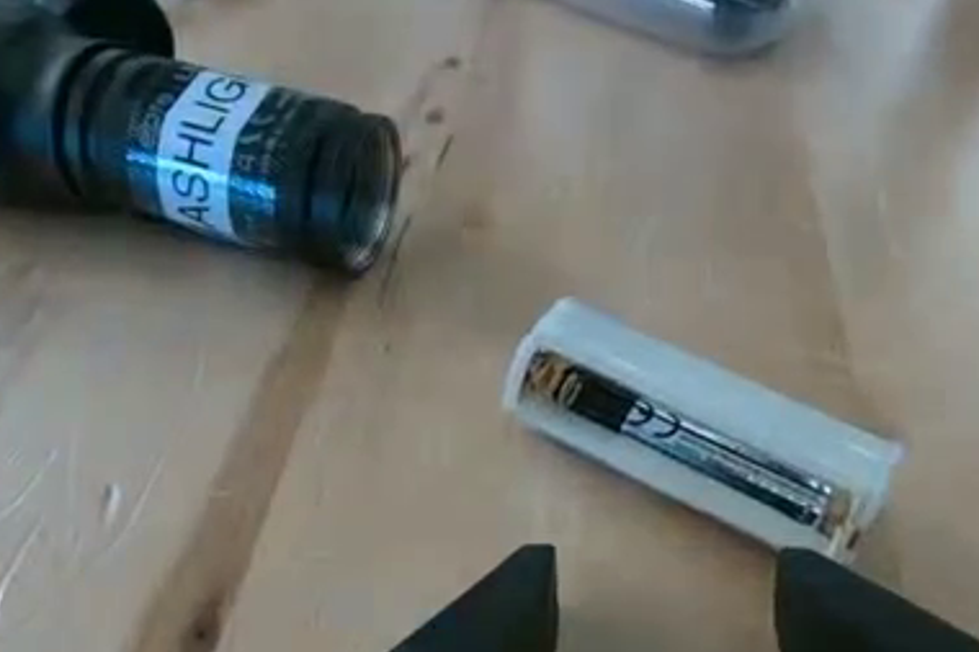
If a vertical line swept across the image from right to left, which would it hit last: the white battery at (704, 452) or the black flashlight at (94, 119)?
the black flashlight

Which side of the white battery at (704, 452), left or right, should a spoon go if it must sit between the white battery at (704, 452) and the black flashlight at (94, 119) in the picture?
left

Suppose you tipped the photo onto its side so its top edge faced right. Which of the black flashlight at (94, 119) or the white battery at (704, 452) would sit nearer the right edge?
the black flashlight

